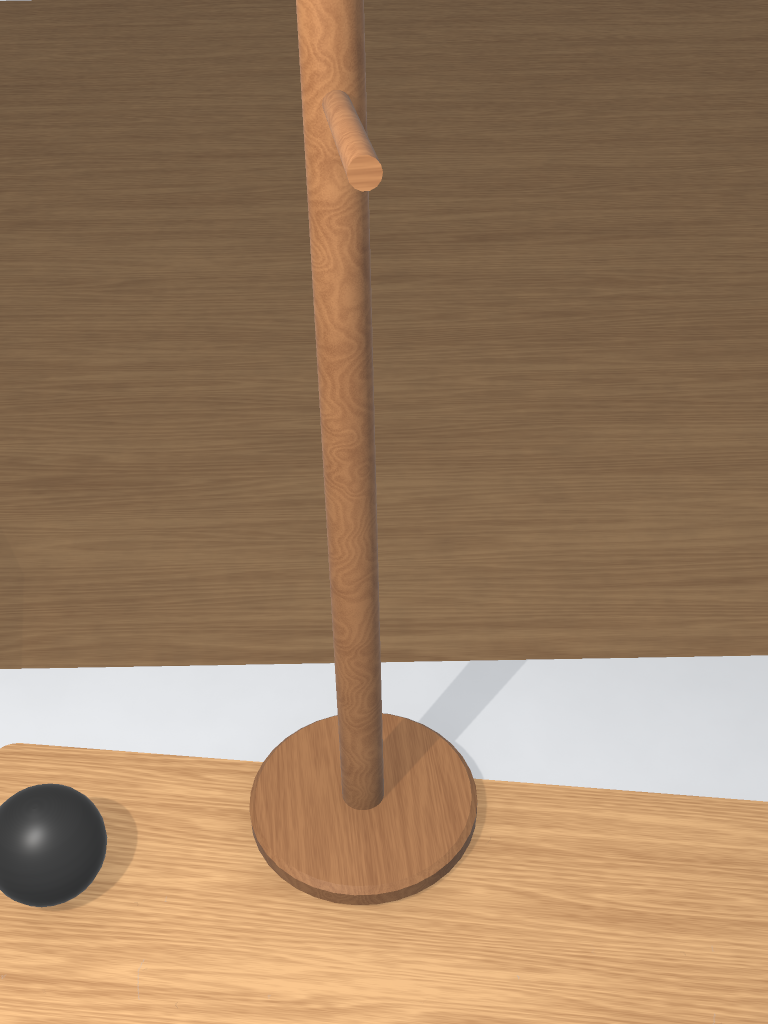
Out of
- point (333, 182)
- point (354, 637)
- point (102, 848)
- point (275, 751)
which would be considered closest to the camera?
point (333, 182)

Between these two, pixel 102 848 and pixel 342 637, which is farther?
pixel 102 848

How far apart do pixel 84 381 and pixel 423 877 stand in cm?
203.5

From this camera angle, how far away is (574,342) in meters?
2.56

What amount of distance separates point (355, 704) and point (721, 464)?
177.3 cm

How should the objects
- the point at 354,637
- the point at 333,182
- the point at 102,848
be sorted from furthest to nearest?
the point at 102,848
the point at 354,637
the point at 333,182

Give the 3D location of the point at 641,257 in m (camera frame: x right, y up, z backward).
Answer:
(0.598, 0.591, -2.860)

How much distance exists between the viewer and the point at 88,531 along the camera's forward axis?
2100 millimetres

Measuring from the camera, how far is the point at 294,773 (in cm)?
63.7

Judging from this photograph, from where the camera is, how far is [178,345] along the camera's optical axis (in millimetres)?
2581

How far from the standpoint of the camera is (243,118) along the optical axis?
3589mm

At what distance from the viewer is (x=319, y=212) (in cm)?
42.1

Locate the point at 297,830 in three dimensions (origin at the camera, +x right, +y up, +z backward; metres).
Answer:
(-0.043, -0.157, -0.609)

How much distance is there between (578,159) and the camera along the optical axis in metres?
3.31

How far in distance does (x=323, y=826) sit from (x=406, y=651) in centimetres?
125.4

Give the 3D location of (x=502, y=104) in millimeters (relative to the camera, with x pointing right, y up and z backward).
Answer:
(351, 1205, -3643)

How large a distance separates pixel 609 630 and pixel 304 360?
95.2 cm

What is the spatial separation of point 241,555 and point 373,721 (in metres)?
1.48

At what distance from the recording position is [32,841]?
0.56m

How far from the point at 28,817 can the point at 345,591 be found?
0.607 ft

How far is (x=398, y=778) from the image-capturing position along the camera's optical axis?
633 millimetres

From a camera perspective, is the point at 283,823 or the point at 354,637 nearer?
the point at 354,637

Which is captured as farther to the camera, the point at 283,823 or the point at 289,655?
the point at 289,655
